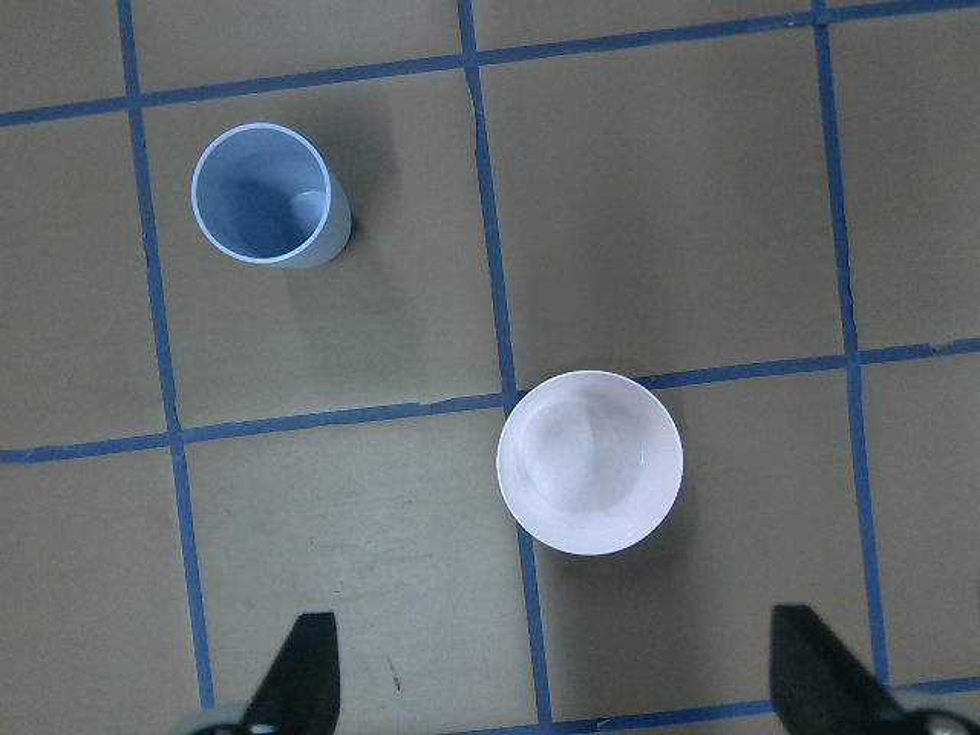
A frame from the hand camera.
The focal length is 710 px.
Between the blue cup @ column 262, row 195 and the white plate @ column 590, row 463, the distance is 29 centimeters.
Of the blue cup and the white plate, the white plate is less tall.
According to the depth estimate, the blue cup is 48 centimeters from the camera.
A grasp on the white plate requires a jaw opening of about 12 centimeters.
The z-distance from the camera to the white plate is 50 centimeters.
